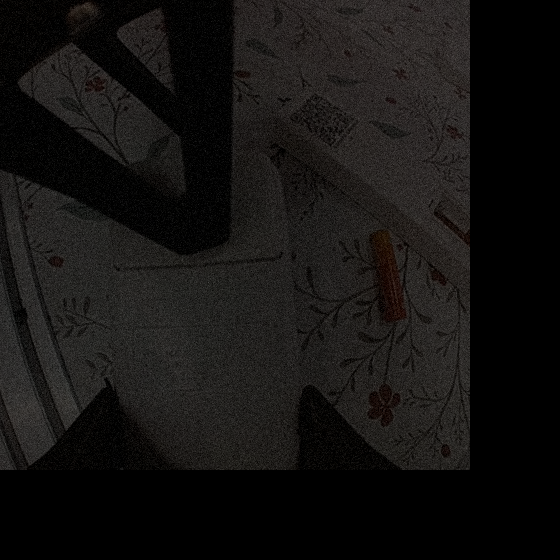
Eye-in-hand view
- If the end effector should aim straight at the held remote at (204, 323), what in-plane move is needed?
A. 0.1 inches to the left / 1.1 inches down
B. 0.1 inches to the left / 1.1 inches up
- B. 0.1 inches to the left / 1.1 inches up
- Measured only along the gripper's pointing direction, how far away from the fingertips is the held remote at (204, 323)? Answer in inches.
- 0.3 inches.
